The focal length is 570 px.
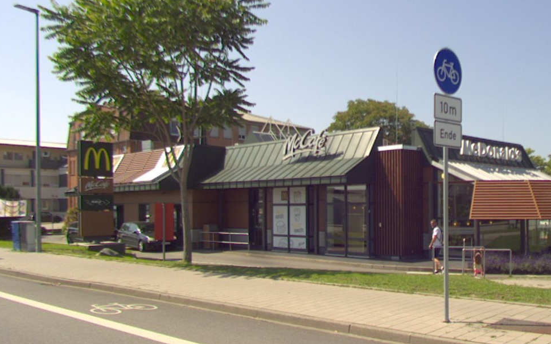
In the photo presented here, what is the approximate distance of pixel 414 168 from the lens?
73.7 feet

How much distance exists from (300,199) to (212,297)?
16.0m

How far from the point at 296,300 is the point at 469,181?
544 inches

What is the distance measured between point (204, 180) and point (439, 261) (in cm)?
1589

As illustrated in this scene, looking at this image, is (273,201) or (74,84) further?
(273,201)

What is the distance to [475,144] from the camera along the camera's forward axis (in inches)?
954

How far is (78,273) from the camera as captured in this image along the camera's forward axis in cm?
1564

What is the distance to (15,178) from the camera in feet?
271

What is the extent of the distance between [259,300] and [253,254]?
18.1 metres

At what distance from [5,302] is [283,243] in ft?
54.6

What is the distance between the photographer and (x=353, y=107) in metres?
64.8

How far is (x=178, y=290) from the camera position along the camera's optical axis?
38.1 feet

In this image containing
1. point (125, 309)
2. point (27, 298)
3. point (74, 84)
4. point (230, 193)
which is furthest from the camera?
point (230, 193)

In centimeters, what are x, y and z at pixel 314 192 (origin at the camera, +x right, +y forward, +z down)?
(184, 2599, 91)

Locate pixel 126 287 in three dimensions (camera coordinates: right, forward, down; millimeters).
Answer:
(-3071, 12478, 2376)

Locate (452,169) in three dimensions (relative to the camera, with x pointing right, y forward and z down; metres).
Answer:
(7.00, 21.80, -0.12)

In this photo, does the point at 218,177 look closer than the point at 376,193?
No

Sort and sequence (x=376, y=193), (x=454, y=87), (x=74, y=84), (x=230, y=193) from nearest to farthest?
(x=454, y=87), (x=74, y=84), (x=376, y=193), (x=230, y=193)

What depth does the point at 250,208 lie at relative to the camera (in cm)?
3007

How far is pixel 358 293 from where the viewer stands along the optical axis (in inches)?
392

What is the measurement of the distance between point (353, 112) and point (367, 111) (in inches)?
70.3

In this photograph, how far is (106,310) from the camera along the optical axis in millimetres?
10013
